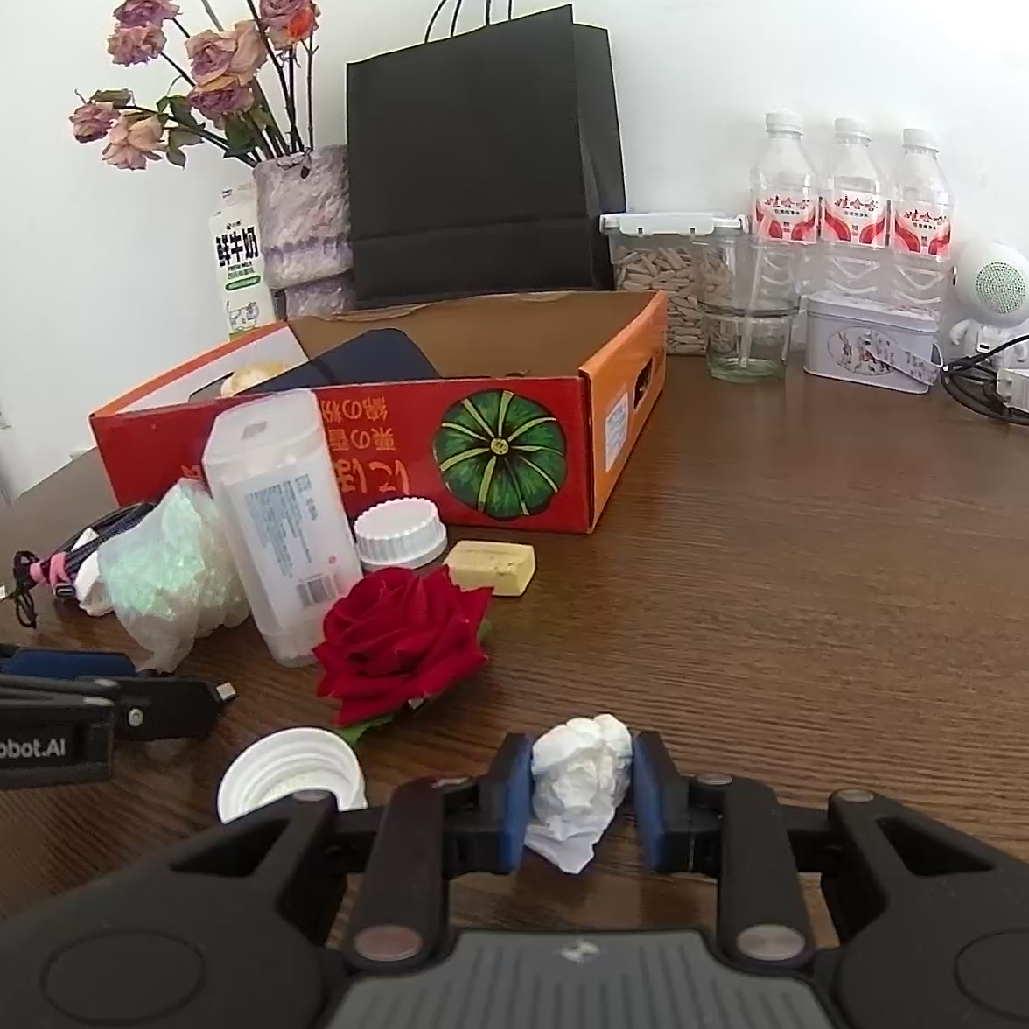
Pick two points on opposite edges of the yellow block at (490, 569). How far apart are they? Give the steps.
Actual size ≈ 3.5 cm
Endpoints: (445, 565), (535, 573)
Apparent size = √((535 - 445)² + (573 - 565)²) = 90 px
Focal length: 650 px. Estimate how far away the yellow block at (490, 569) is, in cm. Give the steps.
Distance from the camera = focal length × actual size / apparent size = 650 × 3.5 / 90 = 25.3 cm
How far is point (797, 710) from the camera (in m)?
0.188
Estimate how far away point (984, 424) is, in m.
0.390
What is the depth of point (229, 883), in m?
0.061
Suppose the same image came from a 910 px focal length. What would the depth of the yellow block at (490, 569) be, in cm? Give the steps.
Distance from the camera = focal length × actual size / apparent size = 910 × 3.5 / 90 = 35.4 cm
